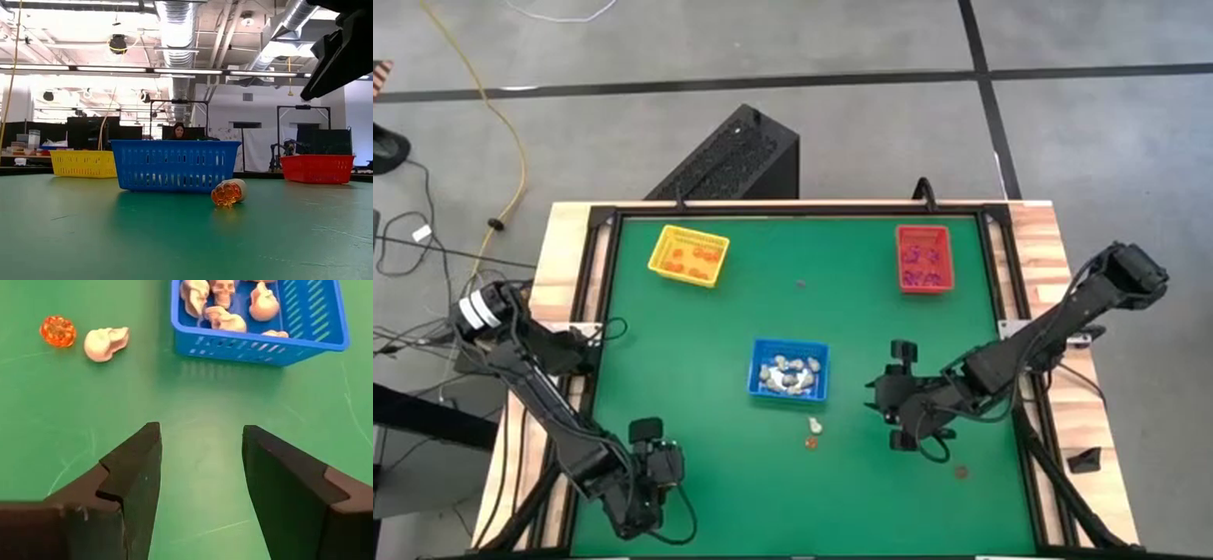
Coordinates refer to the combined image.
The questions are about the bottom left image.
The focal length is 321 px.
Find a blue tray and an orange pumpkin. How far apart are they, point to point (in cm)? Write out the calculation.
Blue tray: pixel (310, 297), depth ≈ 23.8 cm
Orange pumpkin: pixel (59, 331), depth ≈ 22.3 cm
Difference in the image plane ≈ 18.5 cm
Depth difference = 23.8 - 22.3 = 1.5 cm
Straight-line distance = sqrt(difference in the image plane^2 + depth difference^2) = sqrt(18.5^2 + 1.5^2) = 18.6 cm
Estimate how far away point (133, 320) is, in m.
0.251
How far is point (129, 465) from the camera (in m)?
0.073
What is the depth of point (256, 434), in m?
0.095
